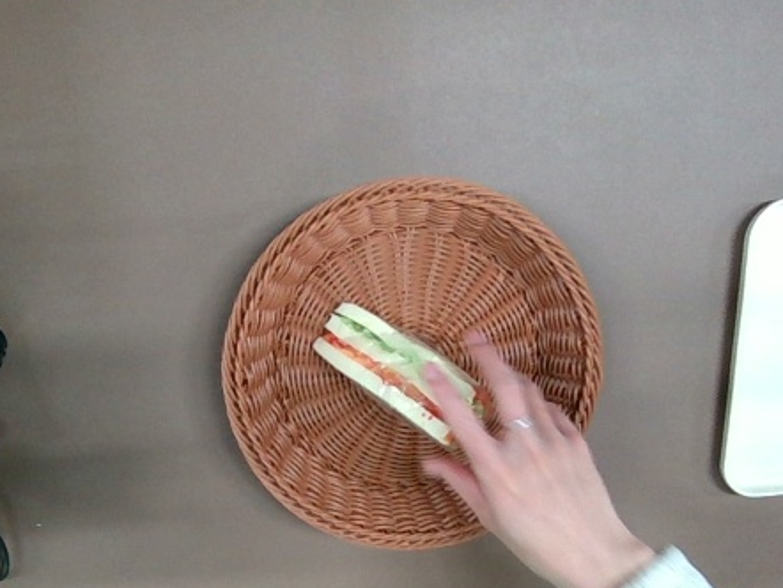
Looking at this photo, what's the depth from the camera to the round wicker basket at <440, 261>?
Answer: ~21.6 inches.
